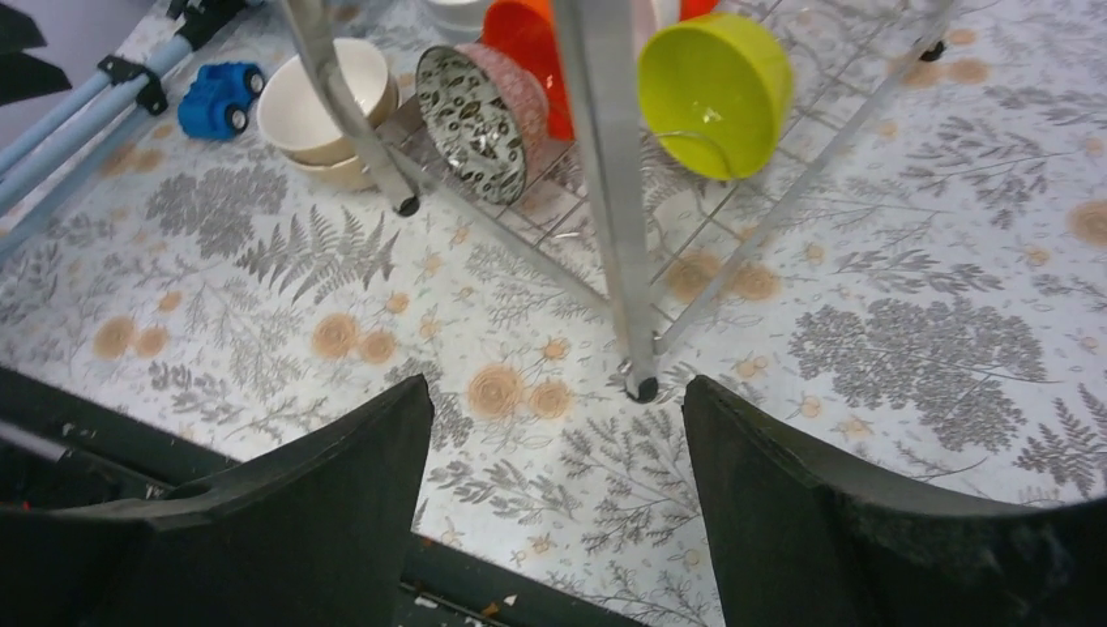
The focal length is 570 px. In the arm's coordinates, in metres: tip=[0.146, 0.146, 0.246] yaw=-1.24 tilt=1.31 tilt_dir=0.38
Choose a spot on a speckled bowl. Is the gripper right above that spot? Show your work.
Speckled bowl: pixel (466, 105)
Where the gripper would land: (623, 500)
Offset right in the image ≈ -0.103 m
Offset up in the image ≈ 0.289 m
Image right, in the arm's axes = (cos(yaw), sin(yaw)) = (cos(-1.24), sin(-1.24)) = (0.325, -0.946)
Image up, in the arm's axes = (-sin(yaw), cos(yaw)) = (0.946, 0.325)
Move = offset right * image right + offset up * image up = -0.103 * (0.325, -0.946) + 0.289 * (0.946, 0.325) = (0.240, 0.191) m
Goal = tip + move = (0.146, 0.146) + (0.240, 0.191) = (0.386, 0.337) m
Length of the move = sqrt(0.240^2 + 0.191^2) = 0.307 m
Lined up (within 0.02 m)? 0.307 >= 0.02, so no
